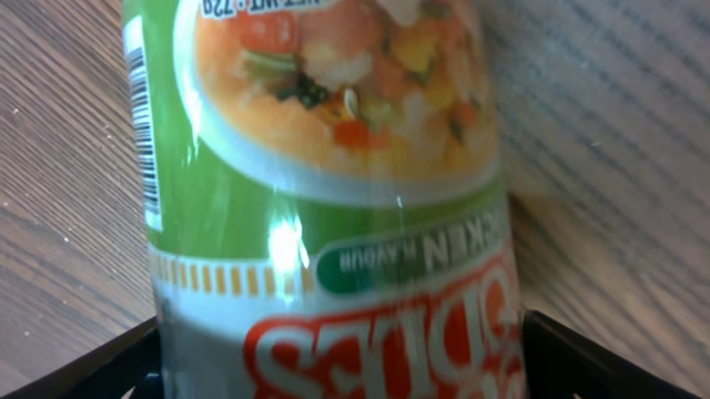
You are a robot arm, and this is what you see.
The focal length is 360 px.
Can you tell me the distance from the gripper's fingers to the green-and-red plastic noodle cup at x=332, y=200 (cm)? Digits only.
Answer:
5.0
